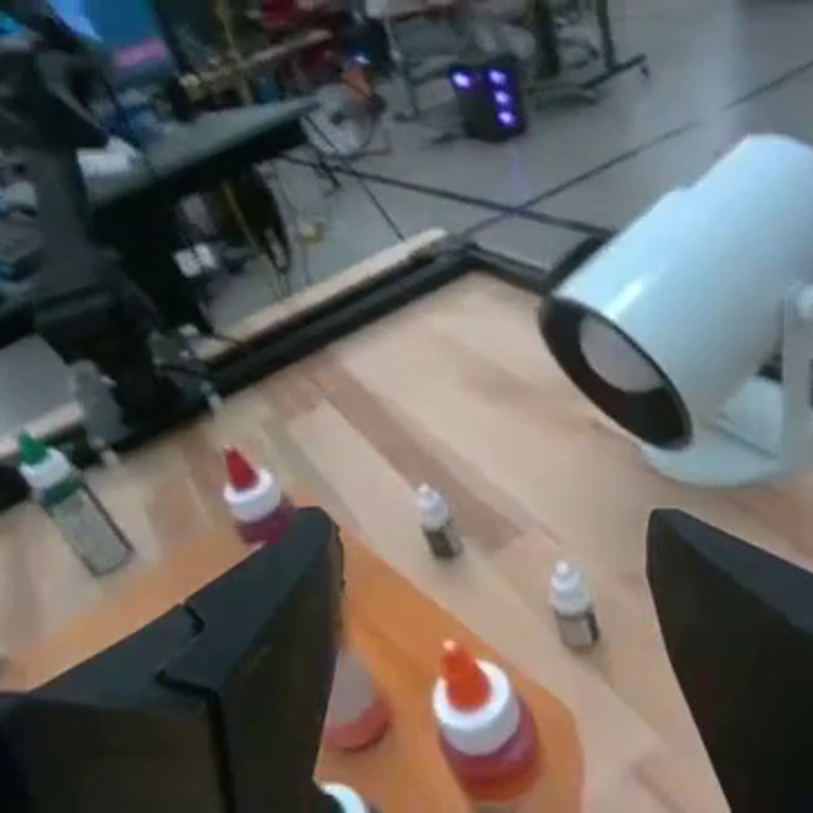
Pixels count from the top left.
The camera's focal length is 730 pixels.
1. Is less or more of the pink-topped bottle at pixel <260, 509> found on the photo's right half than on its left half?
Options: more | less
less
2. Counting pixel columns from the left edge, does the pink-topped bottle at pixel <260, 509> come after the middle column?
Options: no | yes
no
